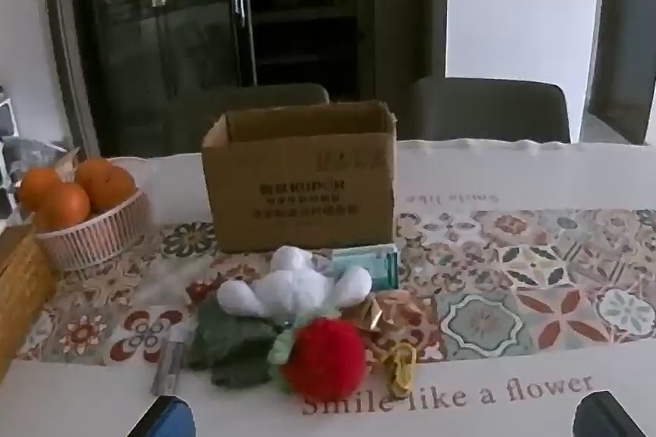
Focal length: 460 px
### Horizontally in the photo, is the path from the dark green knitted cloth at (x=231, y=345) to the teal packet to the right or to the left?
Right

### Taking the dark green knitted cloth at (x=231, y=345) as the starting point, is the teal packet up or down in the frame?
Up

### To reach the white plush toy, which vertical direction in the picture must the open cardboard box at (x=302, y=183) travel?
Down

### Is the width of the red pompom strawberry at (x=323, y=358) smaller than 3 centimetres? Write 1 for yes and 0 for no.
0

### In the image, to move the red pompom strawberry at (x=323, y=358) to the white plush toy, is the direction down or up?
Up

